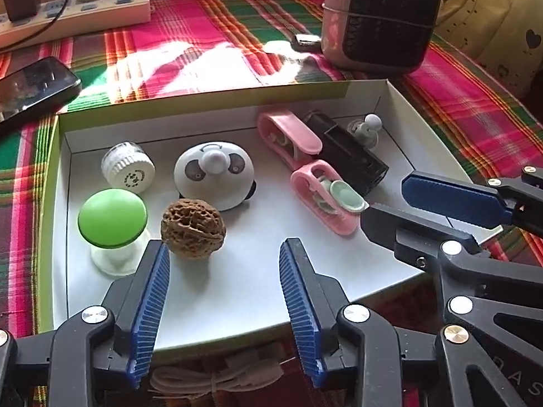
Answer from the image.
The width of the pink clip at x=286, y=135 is 2.7 centimetres.
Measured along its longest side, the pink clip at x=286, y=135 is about 4.4 centimetres.
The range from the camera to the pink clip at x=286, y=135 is 21.8 centimetres.
